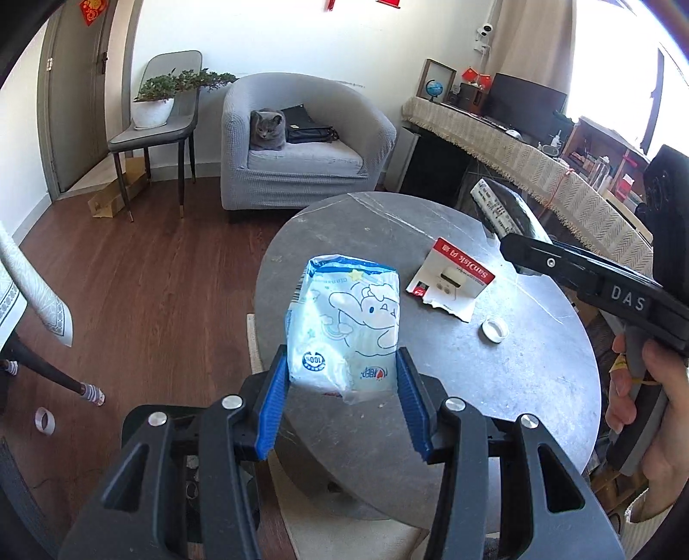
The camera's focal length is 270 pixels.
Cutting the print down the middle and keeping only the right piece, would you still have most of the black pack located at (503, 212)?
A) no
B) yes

B) yes

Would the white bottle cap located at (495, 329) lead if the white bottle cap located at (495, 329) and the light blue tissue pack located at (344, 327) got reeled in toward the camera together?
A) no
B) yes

A) no

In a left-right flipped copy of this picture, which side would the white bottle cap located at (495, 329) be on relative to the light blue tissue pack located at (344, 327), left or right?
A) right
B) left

B) left

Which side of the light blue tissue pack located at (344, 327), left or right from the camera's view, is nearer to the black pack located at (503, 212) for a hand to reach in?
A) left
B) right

B) right

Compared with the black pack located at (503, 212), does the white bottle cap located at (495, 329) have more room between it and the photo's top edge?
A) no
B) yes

B) yes

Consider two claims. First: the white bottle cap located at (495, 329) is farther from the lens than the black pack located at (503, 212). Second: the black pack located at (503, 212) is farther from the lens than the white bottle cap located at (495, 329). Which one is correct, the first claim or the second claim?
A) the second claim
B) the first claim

B) the first claim

